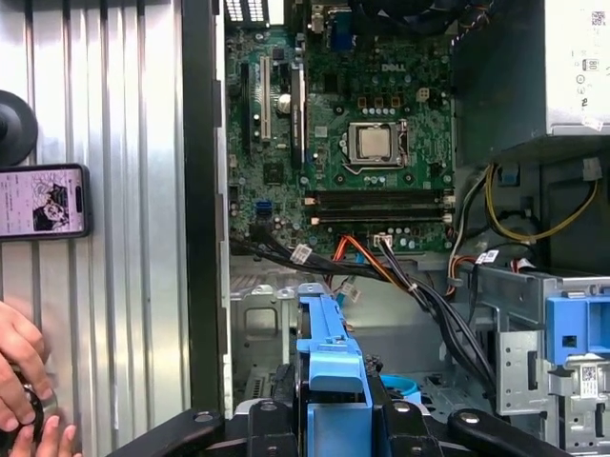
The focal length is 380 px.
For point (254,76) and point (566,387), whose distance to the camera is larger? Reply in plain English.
Point (254,76) is the more distant one.
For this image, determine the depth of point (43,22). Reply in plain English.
It's about 0.408 m away.
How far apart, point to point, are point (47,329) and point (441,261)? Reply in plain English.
0.445 m or so.
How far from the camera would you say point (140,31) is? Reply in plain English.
The depth is 0.412 m.
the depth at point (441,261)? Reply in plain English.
Close to 0.423 m.
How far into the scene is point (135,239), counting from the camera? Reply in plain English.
0.414 m or so.
